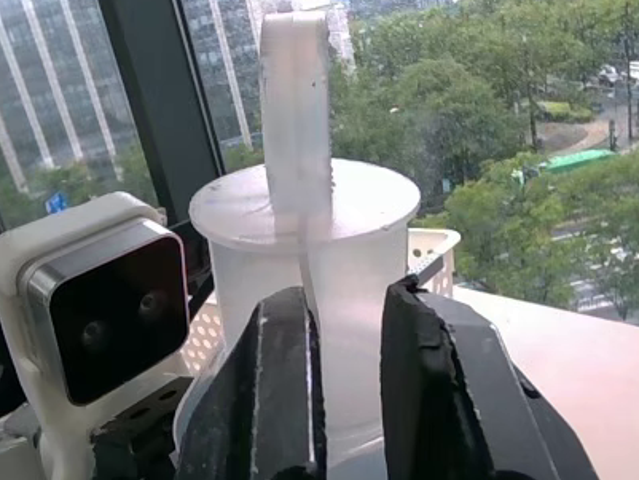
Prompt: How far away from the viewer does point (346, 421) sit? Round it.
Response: about 11 centimeters

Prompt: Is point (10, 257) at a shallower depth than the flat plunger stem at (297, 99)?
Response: no

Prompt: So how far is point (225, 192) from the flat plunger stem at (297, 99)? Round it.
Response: about 3 centimeters

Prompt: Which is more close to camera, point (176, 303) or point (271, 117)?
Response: point (271, 117)

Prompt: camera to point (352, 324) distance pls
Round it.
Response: about 11 centimeters

